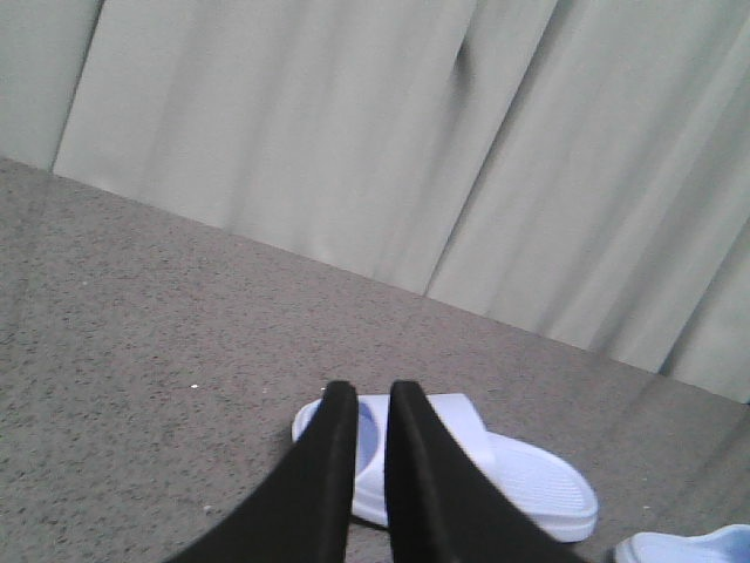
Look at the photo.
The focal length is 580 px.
Query: Tell me how much farther the gripper must advance to line up with the slipper at 540,483.
Result: About 9 inches
Query: You're looking through the wrist camera. How would you move to aim straight at the slipper at 540,483?
Result: Right: 5 inches, down: 9 inches
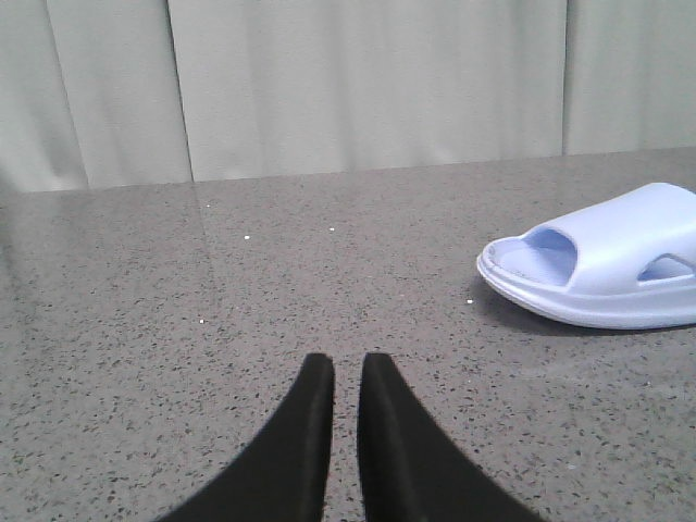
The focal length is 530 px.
Query: Tell me how much farther the gripper must advance to line up with the slipper at 612,263.
Result: About 6 inches
